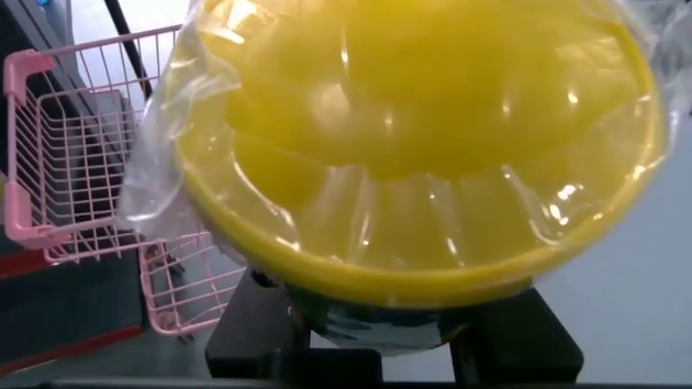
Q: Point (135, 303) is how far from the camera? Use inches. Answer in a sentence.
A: The estimated depth of point (135, 303) from the camera is 35.4 inches.
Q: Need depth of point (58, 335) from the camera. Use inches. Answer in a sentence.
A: From the lens, point (58, 335) is about 33.0 inches away.
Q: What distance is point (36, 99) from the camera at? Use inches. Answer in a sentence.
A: Point (36, 99) has a depth from the camera of 20.2 inches.
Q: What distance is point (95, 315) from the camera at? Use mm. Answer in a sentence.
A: From the viewpoint of this photo, point (95, 315) is 869 millimeters away.
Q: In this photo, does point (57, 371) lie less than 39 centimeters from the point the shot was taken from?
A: No
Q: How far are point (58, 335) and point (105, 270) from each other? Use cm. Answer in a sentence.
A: The estimated distance from point (105, 270) to point (58, 335) is 16.5 centimeters.
